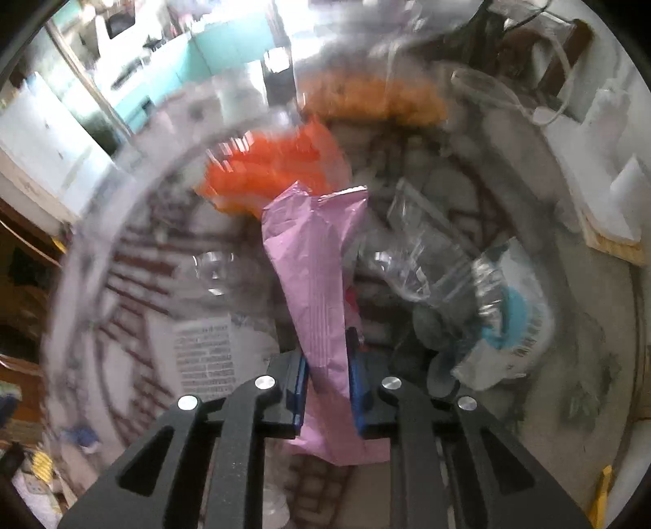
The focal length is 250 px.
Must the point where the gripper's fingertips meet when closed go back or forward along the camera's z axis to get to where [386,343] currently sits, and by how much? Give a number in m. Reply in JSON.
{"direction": "forward", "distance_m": 0.020}

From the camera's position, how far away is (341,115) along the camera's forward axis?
217 mm

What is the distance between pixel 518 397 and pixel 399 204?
6.70 inches

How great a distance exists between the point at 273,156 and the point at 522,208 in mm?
210

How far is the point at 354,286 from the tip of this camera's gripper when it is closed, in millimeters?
49

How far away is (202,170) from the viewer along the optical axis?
0.780 feet

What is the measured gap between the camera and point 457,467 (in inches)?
1.92

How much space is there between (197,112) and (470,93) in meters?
0.41

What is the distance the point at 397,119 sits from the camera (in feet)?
0.66

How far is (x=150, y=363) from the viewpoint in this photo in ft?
0.55

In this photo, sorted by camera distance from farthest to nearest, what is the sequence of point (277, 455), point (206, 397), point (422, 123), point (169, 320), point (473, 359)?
point (422, 123) > point (169, 320) > point (206, 397) > point (277, 455) > point (473, 359)

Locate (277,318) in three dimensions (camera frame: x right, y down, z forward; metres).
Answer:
(-0.033, 0.030, 0.166)

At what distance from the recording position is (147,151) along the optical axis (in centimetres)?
29.3

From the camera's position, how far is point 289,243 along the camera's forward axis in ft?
0.36

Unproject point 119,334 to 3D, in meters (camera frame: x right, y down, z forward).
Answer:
(-0.209, 0.061, 0.183)

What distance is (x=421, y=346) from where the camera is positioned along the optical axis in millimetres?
145

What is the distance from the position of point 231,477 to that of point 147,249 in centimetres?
24.8

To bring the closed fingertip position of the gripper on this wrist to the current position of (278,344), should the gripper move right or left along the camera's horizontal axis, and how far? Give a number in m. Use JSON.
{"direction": "left", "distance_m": 0.032}

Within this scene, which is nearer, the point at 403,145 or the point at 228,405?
the point at 228,405

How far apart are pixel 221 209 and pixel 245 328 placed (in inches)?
3.49

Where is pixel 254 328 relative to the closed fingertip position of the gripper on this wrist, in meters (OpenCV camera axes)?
(-0.051, 0.001, 0.037)

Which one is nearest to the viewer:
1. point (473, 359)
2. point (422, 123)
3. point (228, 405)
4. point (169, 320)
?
point (228, 405)

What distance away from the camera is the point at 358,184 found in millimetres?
195

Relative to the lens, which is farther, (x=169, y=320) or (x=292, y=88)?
(x=292, y=88)

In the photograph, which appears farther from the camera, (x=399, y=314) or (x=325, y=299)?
(x=399, y=314)

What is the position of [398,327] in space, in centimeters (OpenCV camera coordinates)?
(4.6, 3.4, 15.2)

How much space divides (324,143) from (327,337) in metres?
0.15
